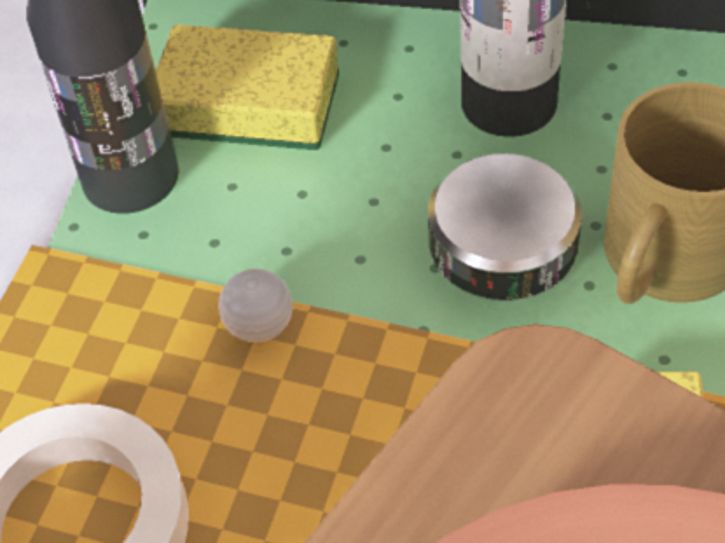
How far do you reckon the surface at (275, 41) is from the ball at (255, 304)?
[a] 20.5 centimeters
[b] 10.0 centimeters
[a]
Which is the more faraway one, the ball at (255, 304) or the surface at (435, 91)?
[a] the surface at (435, 91)
[b] the ball at (255, 304)
[a]
How much farther than the mug at (676, 222) is the surface at (315, 61) from the camera?
[a] 9.0 centimeters
[b] 13.5 centimeters
[b]
is the surface at (376, 500) nearer to camera compared to the bottle at (91, 42)
[a] Yes
[b] No
[a]
What is the depth value of the surface at (493, 231)?
[a] 75.9 centimeters
[b] 40.3 centimeters
[c] 11.4 centimeters
[d] 21.4 centimeters
[a]
Given the surface at (161, 16) and the surface at (392, 500), return the one farther from the camera.
[a] the surface at (392, 500)
[b] the surface at (161, 16)
[b]
